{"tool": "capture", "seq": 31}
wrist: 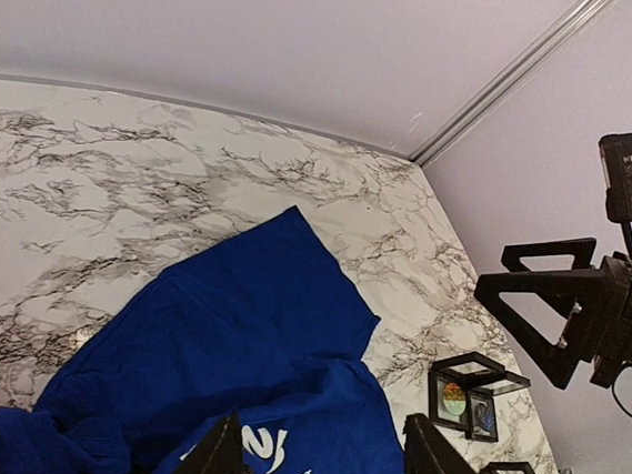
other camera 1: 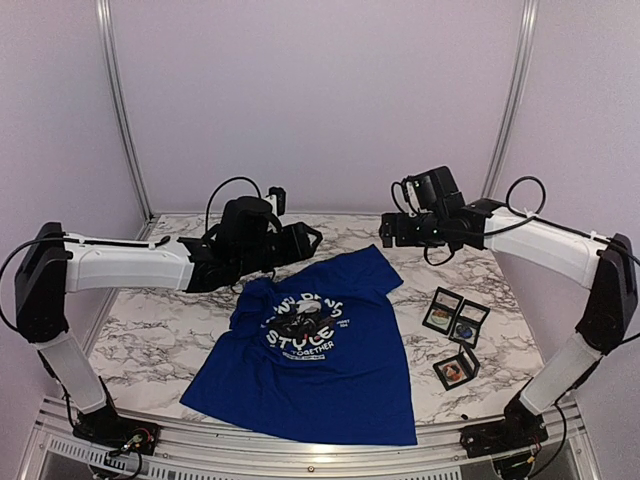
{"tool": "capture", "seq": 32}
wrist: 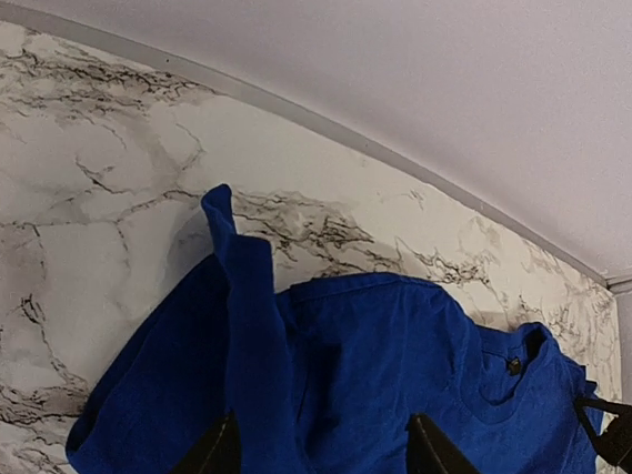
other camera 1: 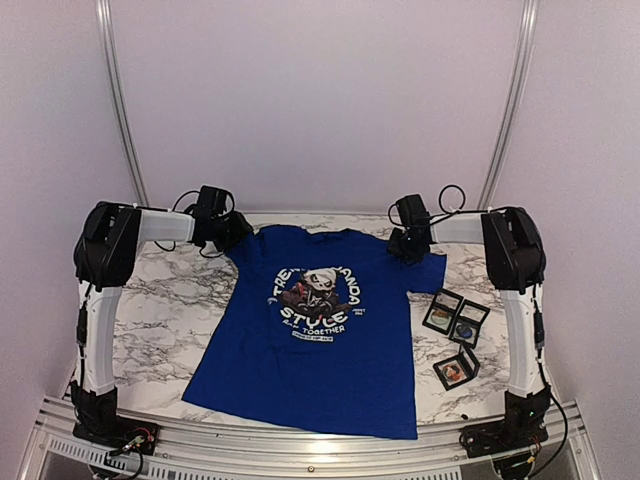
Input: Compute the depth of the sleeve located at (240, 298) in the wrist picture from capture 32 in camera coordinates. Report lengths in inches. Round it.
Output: I'd estimate 6 in.
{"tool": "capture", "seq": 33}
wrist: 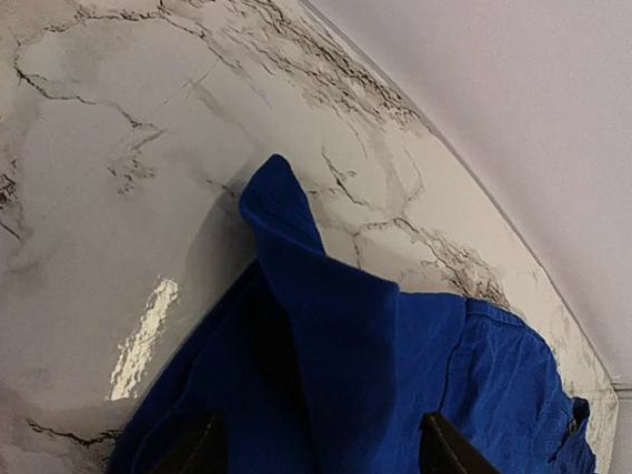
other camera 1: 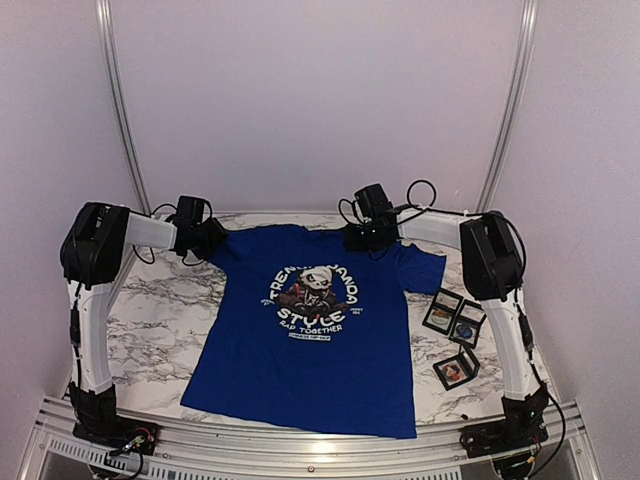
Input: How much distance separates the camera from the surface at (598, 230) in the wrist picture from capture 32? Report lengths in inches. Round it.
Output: That's 16 in.
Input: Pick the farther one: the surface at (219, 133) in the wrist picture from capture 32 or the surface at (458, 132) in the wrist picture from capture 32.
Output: The more distant is the surface at (458, 132) in the wrist picture from capture 32.
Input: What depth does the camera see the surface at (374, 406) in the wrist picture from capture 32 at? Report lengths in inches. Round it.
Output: Close to 7 in.
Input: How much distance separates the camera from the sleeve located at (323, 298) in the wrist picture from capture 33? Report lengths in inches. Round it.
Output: I'd estimate 4 in.
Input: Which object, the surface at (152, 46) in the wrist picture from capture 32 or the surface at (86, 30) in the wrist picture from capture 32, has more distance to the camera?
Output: The surface at (152, 46) in the wrist picture from capture 32 lies farther out.
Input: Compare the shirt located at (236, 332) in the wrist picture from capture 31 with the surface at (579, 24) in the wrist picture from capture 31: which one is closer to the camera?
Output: The shirt located at (236, 332) in the wrist picture from capture 31 is closest.
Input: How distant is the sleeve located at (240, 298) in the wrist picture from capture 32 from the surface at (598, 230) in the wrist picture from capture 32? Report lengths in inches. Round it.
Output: Somewhere around 19 in.
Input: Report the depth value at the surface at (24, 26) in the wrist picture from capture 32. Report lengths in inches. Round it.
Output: I'd say 6 in.
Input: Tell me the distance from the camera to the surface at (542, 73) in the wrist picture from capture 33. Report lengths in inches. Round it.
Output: 7 in or so.
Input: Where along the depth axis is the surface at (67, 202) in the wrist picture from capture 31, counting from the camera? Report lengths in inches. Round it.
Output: Somewhere near 11 in.
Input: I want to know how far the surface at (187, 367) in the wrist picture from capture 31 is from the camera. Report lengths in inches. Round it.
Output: It's about 11 in away.
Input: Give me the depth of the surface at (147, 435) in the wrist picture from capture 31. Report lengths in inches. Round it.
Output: I'd say 9 in.
